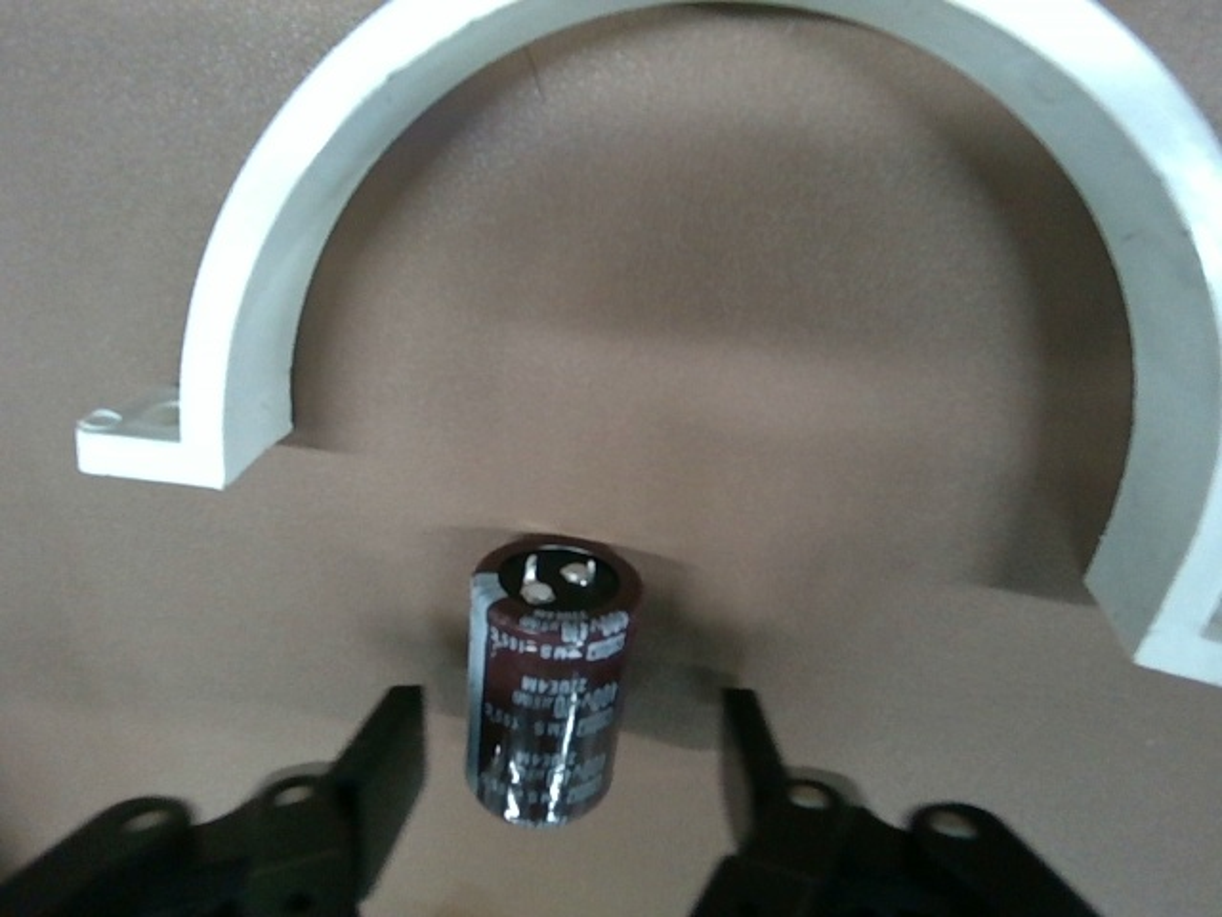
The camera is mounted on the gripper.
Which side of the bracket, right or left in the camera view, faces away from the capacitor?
Left.
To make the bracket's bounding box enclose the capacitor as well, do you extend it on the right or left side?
Right.
